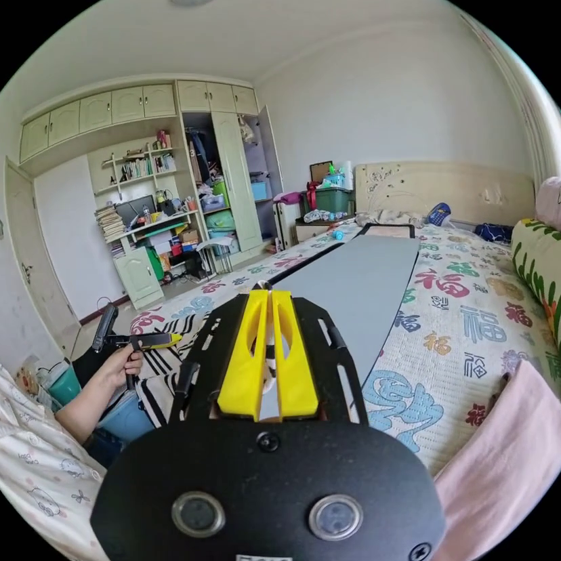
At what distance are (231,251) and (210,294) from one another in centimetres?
208.8

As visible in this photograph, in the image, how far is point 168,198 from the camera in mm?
2355

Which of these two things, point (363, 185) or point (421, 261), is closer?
point (421, 261)

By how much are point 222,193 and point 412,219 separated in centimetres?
231.1

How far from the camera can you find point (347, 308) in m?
0.50

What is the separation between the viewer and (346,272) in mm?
721

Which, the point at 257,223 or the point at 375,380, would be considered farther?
the point at 257,223

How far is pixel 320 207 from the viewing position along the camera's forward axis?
2080 mm

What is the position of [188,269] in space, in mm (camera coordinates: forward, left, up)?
(2625, 1359, 171)

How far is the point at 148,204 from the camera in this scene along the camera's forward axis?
210.3cm

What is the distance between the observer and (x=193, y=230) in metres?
2.37

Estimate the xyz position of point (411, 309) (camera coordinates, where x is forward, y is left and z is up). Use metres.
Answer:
(0.442, -0.351, -0.072)

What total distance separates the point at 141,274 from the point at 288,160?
8.126ft

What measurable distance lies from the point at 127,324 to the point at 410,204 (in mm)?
3228

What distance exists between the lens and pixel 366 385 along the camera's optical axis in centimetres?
27.9

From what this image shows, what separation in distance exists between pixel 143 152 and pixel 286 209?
2.20m

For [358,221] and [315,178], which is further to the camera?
[315,178]

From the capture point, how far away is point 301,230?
2.11m

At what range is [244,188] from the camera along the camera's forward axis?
2.60 meters

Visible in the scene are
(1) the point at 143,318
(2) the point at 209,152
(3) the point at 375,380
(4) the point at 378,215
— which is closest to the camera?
(3) the point at 375,380

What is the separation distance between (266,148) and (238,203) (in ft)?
3.48

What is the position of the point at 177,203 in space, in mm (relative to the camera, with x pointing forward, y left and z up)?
(2277, 1386, 1072)

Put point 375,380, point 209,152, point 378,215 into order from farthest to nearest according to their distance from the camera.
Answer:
point 209,152, point 378,215, point 375,380
